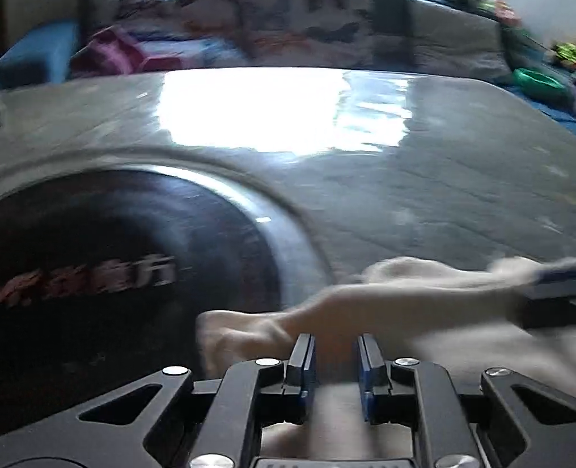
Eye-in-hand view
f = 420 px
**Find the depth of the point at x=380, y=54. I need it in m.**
About 1.916 m.

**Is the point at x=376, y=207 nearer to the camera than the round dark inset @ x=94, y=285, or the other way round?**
The round dark inset @ x=94, y=285, by the look of it.

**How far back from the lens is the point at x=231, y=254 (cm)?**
Close to 24.2 cm.

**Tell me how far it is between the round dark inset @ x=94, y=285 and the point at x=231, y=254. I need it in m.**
Roughly 0.081 m in a straight line.

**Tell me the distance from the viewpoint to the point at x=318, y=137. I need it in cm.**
Maybe 36.8 cm.

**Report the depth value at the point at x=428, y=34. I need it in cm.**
It's about 188.1 cm away.

